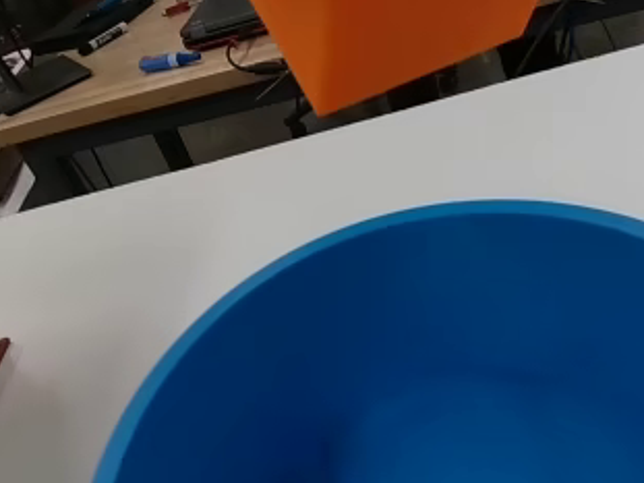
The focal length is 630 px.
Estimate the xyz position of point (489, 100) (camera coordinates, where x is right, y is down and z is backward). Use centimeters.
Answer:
(11.5, -9.7, -43.3)

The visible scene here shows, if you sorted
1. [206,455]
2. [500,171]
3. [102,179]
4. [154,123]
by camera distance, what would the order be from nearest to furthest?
[206,455] < [500,171] < [154,123] < [102,179]

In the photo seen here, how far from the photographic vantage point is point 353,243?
0.632 feet

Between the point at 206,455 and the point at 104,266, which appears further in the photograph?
the point at 104,266

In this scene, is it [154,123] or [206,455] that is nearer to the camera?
[206,455]

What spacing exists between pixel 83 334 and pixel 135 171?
4.877 feet

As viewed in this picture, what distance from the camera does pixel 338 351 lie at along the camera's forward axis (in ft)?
0.710

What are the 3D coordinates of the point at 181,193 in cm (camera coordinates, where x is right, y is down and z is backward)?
(-10.3, -3.5, -45.9)

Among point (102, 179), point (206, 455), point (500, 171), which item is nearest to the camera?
point (206, 455)

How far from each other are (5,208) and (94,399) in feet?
3.542

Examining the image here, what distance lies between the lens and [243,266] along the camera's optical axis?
0.376 meters

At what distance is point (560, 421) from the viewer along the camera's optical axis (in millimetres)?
217

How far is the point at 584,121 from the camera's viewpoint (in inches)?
15.20

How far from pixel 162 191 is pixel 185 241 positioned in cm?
7.4

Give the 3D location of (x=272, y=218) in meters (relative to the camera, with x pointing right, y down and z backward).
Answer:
(-0.032, -0.015, -0.405)

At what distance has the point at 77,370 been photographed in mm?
348

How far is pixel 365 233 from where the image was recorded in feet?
0.627

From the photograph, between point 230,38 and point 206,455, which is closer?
point 206,455

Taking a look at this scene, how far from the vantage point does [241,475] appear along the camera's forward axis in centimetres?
20.5

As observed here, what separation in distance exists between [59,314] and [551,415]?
297 millimetres

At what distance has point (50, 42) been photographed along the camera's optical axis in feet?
4.121

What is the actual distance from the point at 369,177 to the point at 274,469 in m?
0.230

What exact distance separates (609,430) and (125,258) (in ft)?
1.022
